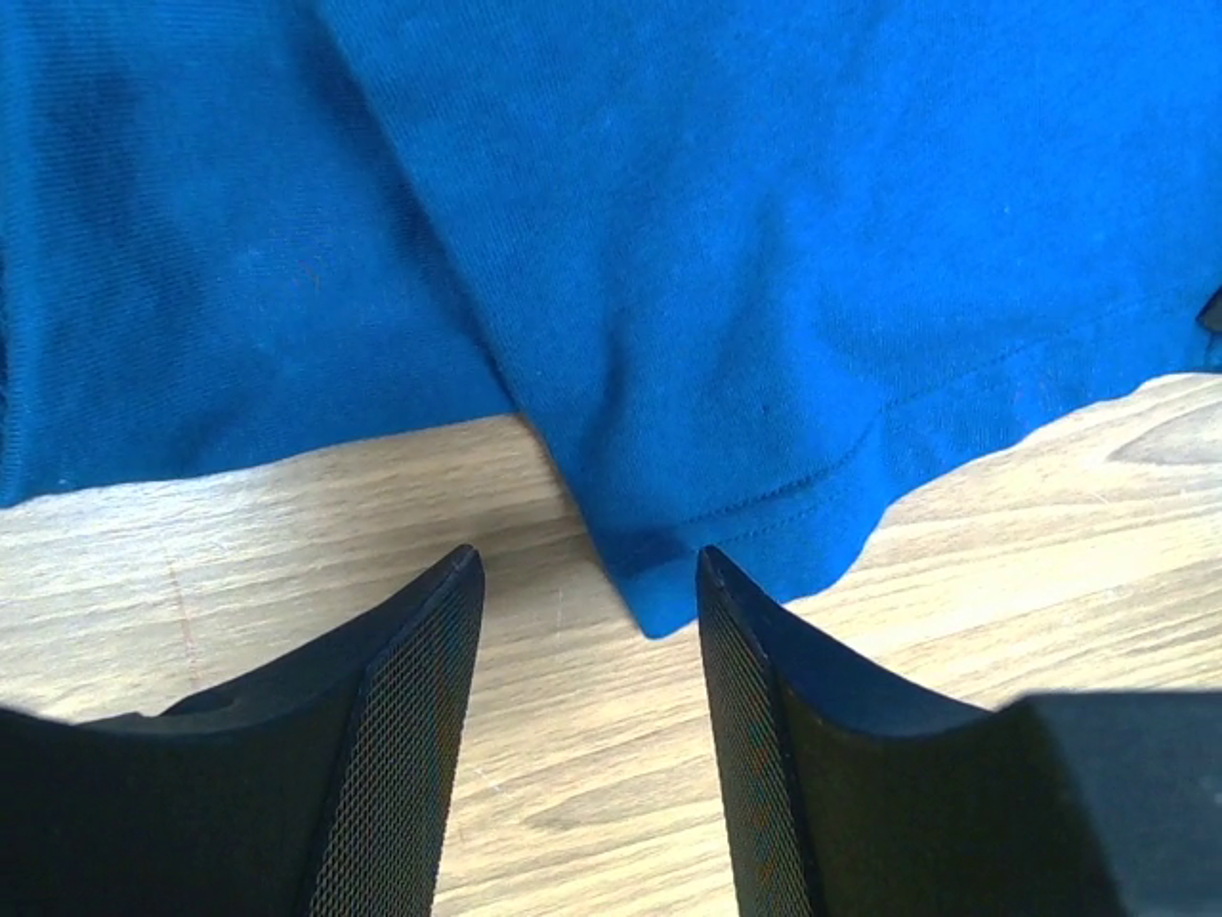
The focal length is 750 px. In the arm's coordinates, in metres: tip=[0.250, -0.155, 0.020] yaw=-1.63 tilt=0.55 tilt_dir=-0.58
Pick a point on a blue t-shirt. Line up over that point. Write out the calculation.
Blue t-shirt: pixel (783, 256)
Going straight down, the gripper lands at: (573, 541)
Gap right in the image ≈ 0.039 m
Gap up in the image ≈ 0.057 m
Image right, in the arm's axes = (cos(yaw), sin(yaw)) = (cos(-1.63), sin(-1.63)) = (-0.059, -0.998)
Image up, in the arm's axes = (-sin(yaw), cos(yaw)) = (0.998, -0.059)
Move = gap right × image right + gap up × image up = 0.039 × (-0.059, -0.998) + 0.057 × (0.998, -0.059) = (0.055, -0.042) m
Target = tip + move = (0.250, -0.155) + (0.055, -0.042) = (0.305, -0.197) m
Length of the move = √(0.055² + (-0.042)²) = 0.069 m
Lined up to begin with (within 0.02 m)? 0.069 ≥ 0.02, so no
